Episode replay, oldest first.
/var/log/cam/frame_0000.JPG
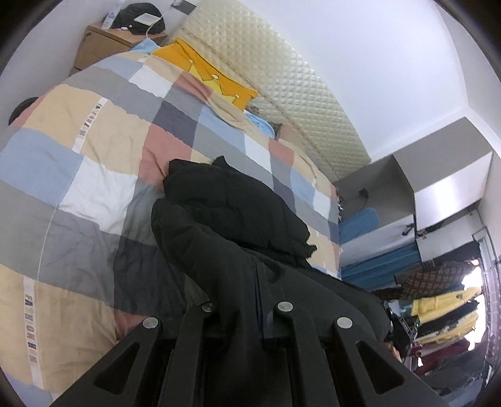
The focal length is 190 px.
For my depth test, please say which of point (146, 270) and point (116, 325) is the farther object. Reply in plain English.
Probably point (146, 270).
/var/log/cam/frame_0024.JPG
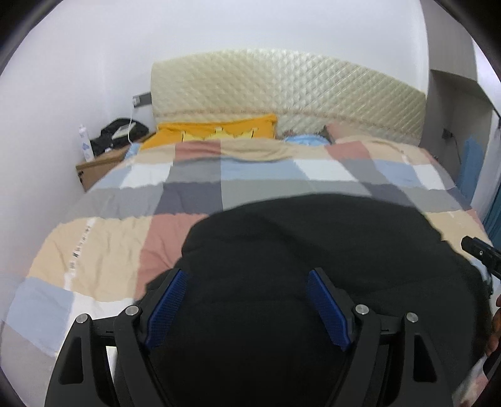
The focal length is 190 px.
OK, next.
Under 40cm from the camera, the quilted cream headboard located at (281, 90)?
No
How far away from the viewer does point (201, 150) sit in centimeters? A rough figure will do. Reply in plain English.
67cm.
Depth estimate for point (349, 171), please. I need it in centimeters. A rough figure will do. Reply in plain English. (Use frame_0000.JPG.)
The camera is 153cm from point (349, 171).
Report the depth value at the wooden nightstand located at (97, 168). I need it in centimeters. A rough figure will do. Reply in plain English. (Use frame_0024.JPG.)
Somewhere near 79cm.
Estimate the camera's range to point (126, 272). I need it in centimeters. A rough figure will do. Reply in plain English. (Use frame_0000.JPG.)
The depth is 33cm.
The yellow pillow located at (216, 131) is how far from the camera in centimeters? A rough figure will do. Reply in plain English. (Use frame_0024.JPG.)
That's 77cm.
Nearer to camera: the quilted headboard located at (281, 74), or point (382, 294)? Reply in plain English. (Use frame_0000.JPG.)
The quilted headboard located at (281, 74) is closest.
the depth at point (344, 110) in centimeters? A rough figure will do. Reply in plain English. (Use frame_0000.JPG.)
I'd estimate 115cm.
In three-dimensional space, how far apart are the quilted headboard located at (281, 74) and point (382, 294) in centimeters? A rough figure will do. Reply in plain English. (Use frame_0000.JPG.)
My estimate is 183cm.
